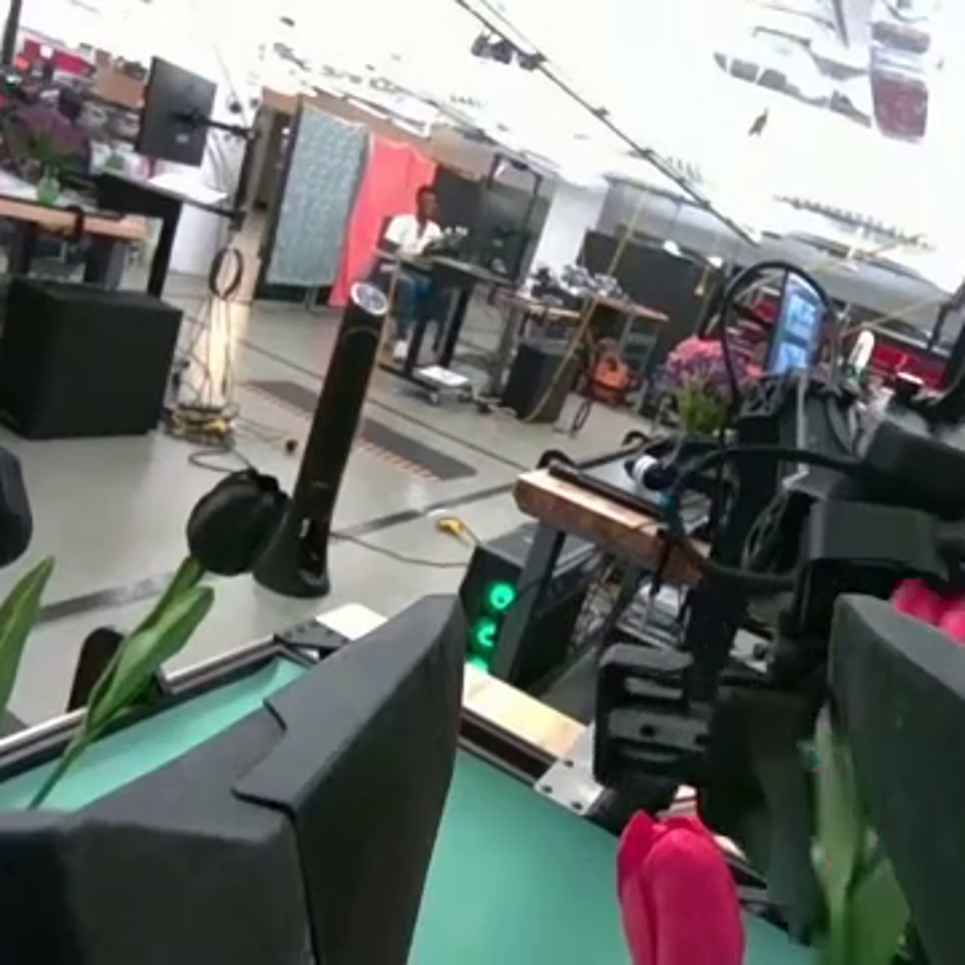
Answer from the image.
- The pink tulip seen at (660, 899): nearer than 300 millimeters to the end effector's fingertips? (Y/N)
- Y
